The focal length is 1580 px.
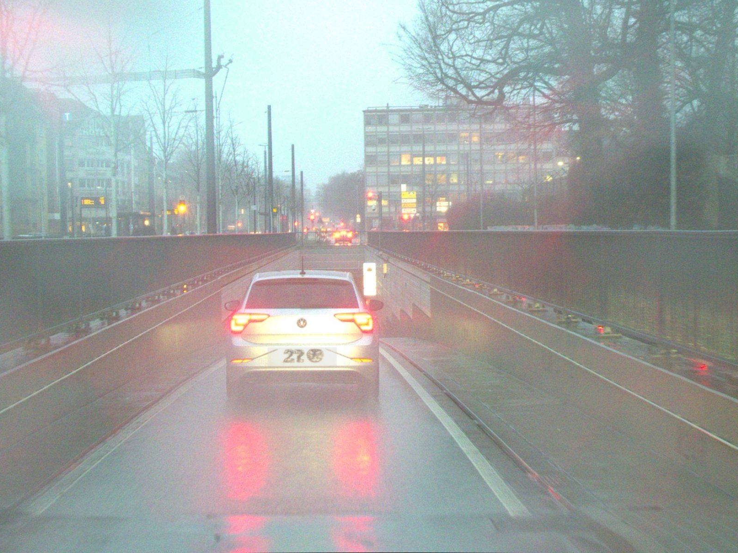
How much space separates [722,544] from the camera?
24.6 feet

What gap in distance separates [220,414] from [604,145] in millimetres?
44848

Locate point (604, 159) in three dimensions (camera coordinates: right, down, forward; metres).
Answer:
(8.78, -4.33, 58.92)

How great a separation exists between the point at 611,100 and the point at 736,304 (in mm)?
58999

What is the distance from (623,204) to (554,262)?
1305 inches

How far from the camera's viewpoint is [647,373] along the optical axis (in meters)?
12.5

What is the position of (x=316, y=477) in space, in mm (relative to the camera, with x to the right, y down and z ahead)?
(-548, 2067, 16342)

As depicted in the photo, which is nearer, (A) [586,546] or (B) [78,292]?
(A) [586,546]

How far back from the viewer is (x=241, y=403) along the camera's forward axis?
16.4m

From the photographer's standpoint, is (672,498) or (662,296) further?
(662,296)

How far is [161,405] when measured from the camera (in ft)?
53.3

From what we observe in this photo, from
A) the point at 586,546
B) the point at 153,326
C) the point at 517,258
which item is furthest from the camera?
the point at 517,258

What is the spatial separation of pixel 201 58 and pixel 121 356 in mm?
40116

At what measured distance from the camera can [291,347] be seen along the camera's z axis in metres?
16.4

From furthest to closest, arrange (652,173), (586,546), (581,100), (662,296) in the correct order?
(581,100) → (652,173) → (662,296) → (586,546)

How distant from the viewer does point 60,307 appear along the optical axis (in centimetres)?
1501

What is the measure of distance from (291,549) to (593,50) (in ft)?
169

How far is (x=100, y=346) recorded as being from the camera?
16214 millimetres

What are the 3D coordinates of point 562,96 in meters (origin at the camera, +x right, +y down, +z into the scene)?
(8.22, -7.63, 67.30)

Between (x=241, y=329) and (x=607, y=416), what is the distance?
4.23 meters

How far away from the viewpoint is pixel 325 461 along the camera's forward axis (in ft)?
54.0

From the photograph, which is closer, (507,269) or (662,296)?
(662,296)

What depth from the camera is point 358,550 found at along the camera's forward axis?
644 inches
